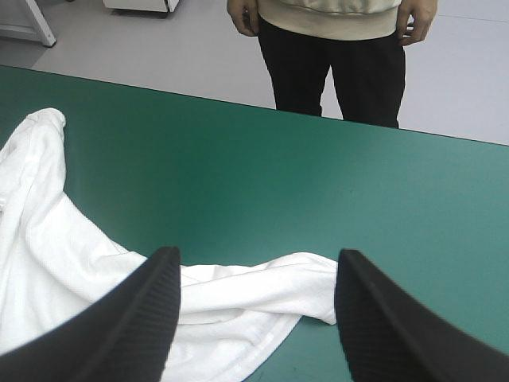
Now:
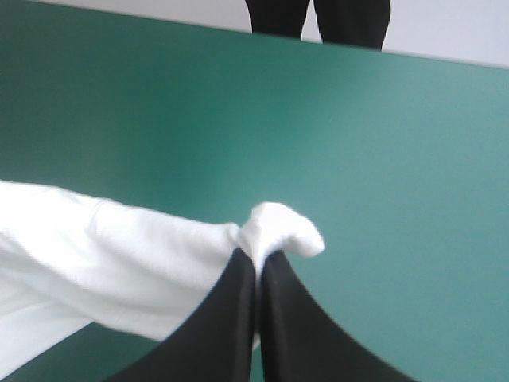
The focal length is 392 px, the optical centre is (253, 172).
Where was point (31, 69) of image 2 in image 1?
[84, 137]
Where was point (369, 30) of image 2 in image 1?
[384, 102]
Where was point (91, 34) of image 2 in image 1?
[138, 107]
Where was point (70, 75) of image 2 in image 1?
[118, 143]
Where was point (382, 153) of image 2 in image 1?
[400, 221]
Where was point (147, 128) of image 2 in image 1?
[185, 192]
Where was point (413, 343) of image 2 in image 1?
out of view
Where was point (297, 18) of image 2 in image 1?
[317, 89]
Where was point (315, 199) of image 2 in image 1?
hidden
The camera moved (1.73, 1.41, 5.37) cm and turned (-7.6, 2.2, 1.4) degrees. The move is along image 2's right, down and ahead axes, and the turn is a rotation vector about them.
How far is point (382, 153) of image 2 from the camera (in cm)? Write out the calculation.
In image 1: (400, 221)
Lens distortion: small
Without the rotation = (400, 221) rotated by (7.6, -2.2, -1.4) degrees = (383, 165)
Parallax in y = 165 − 153 = 12 px
Pixels from centre = 165 − 172 = -7 px
Depth = (focal length × move down − pixels from centre × move ahead) ÷ parallax = (392 × 1.41 − (-7) × 5.37) ÷ 12 = (552.72 − (-37.59)) ÷ 12 = 590.31 ÷ 12 = 49.2 cm
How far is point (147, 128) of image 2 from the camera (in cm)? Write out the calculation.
In image 1: (185, 192)
Lens distortion: small
Without the rotation = (185, 192) rotated by (7.6, -2.2, -1.4) degrees = (169, 142)
Parallax in x = 169 − 147 = 22 px
Pixels from centre = 169 − 253 = -84 px
Depth = (focal length × move right − pixels from centre × move ahead) ÷ parallax = (392 × 1.73 − (-84) × 5.37) ÷ 22 = (678.16 − (-451.08)) ÷ 22 = 1129.24 ÷ 22 = 51.3 cm
